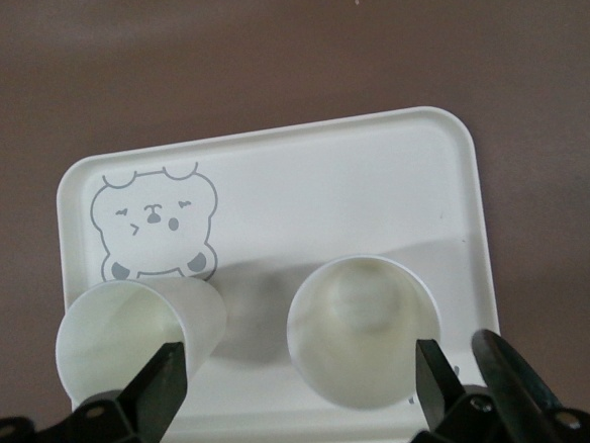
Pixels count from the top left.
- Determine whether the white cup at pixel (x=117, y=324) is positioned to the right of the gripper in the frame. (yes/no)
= no
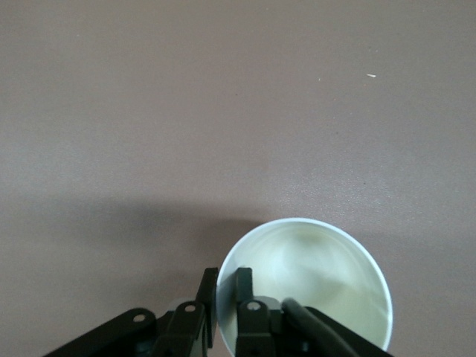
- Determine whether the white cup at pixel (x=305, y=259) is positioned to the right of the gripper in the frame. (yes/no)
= yes
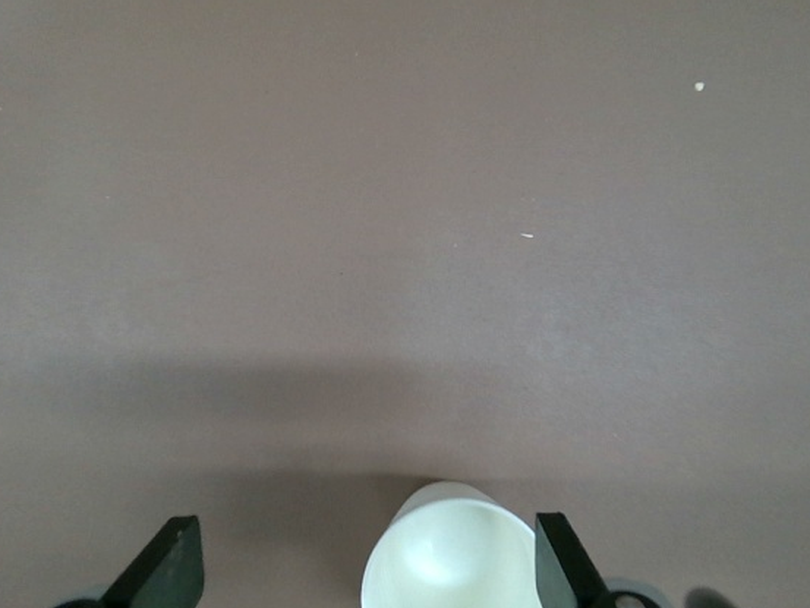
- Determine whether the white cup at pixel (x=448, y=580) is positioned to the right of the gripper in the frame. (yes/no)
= yes
